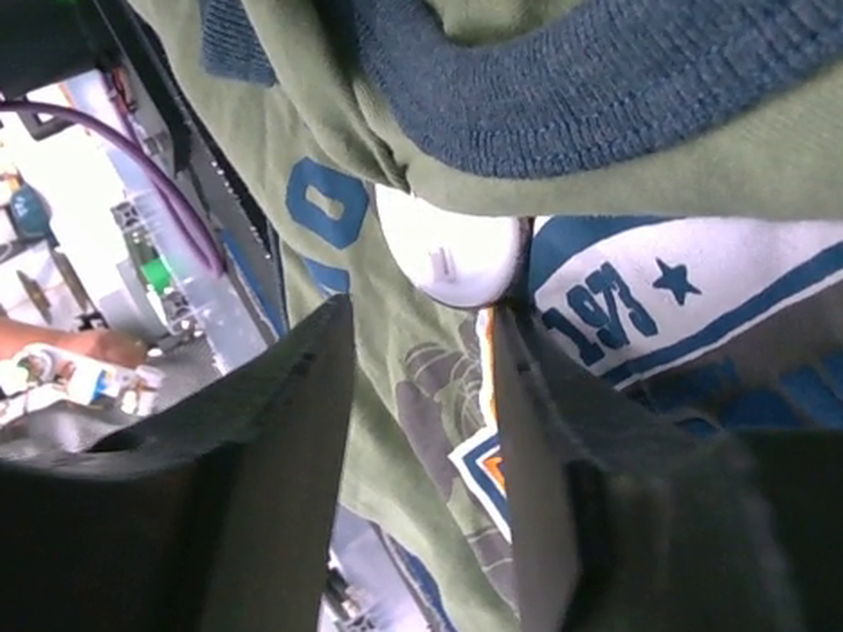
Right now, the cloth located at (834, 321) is 85mm from the gripper tips.
